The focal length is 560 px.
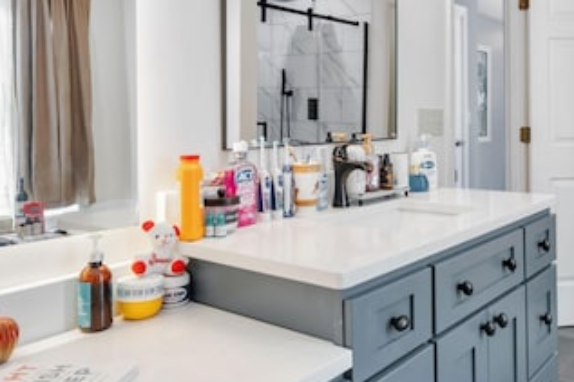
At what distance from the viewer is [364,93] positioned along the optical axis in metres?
1.92

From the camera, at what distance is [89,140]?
4.12 ft

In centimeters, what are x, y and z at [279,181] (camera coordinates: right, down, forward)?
(-1, -3, 160)

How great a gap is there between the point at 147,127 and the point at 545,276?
1.25m

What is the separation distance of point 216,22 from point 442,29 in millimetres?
1158

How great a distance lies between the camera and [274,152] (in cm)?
159

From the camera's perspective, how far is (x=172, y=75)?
1397mm

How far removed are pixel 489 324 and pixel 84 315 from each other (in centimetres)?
92

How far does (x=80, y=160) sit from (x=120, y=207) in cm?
14

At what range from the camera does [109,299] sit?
1.19 m

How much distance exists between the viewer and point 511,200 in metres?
1.72

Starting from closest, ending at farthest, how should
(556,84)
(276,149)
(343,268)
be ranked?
(343,268) < (276,149) < (556,84)

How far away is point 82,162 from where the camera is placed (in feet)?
4.10

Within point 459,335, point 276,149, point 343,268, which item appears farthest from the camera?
point 276,149

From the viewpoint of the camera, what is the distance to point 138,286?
3.96 ft

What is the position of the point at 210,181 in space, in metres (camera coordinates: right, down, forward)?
(-0.17, -0.03, 1.39)

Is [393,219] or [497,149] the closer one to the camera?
[393,219]

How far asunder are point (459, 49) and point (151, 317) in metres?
3.88

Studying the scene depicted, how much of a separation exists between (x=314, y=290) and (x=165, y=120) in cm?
59

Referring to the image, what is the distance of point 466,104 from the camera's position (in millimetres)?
4530

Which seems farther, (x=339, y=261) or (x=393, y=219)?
(x=393, y=219)

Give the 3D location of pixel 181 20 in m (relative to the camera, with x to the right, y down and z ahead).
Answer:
(-0.25, -0.41, 1.40)
